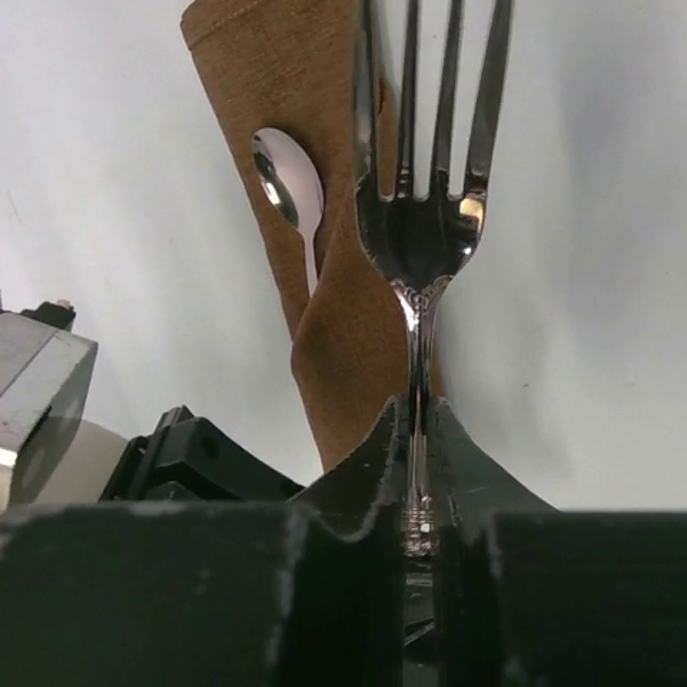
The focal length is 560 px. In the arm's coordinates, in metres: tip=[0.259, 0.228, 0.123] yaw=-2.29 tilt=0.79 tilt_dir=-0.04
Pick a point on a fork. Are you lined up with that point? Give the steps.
Fork: pixel (425, 244)
Where the gripper would land, going straight down: (558, 322)
Gap right in the picture ≈ 0.006 m, ignoring height (the point only appears left of the landing spot because of the viewpoint)
Gap up in the picture ≈ 0.045 m
Picture right, in the arm's axes = (cos(yaw), sin(yaw)) = (cos(-2.29), sin(-2.29)) = (-0.659, -0.752)
Picture up, in the arm's axes = (-sin(yaw), cos(yaw)) = (0.752, -0.659)
Move = gap right · picture right + gap up · picture up = 0.006 · (-0.659, -0.752) + 0.045 · (0.752, -0.659) = (0.030, -0.034) m
New position = tip + move = (0.259, 0.228) + (0.030, -0.034) = (0.289, 0.194) m
Distance to move = √(0.030² + (-0.034)²) = 0.045 m
Lined up (within 0.02 m)? 0.045 ≥ 0.02, so no
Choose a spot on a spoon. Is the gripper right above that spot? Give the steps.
Spoon: pixel (282, 172)
Where the gripper would land, going straight down: (558, 322)
Gap right in the picture ≈ -0.119 m
Gap up in the picture ≈ 0.061 m
Picture right, in the arm's axes = (cos(yaw), sin(yaw)) = (cos(-2.29), sin(-2.29)) = (-0.659, -0.752)
Picture up, in the arm's axes = (-sin(yaw), cos(yaw)) = (0.752, -0.659)
Move = gap right · picture right + gap up · picture up = -0.119 · (-0.659, -0.752) + 0.061 · (0.752, -0.659) = (0.124, 0.049) m
New position = tip + move = (0.259, 0.228) + (0.124, 0.049) = (0.383, 0.277) m
Distance to move = √(0.124² + 0.049²) = 0.133 m
Lined up (within 0.02 m)? 0.133 ≥ 0.02, so no
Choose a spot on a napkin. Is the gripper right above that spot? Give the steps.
Napkin: pixel (268, 73)
Where the gripper would land, going straight down: (558, 322)
Gap right in the picture ≈ -0.126 m
Gap up in the picture ≈ 0.103 m
Picture right, in the arm's axes = (cos(yaw), sin(yaw)) = (cos(-2.29), sin(-2.29)) = (-0.659, -0.752)
Picture up, in the arm's axes = (-sin(yaw), cos(yaw)) = (0.752, -0.659)
Move = gap right · picture right + gap up · picture up = -0.126 · (-0.659, -0.752) + 0.103 · (0.752, -0.659) = (0.160, 0.027) m
New position = tip + move = (0.259, 0.228) + (0.160, 0.027) = (0.419, 0.255) m
Distance to move = √(0.160² + 0.027²) = 0.162 m
Lined up (within 0.02 m)? 0.162 ≥ 0.02, so no
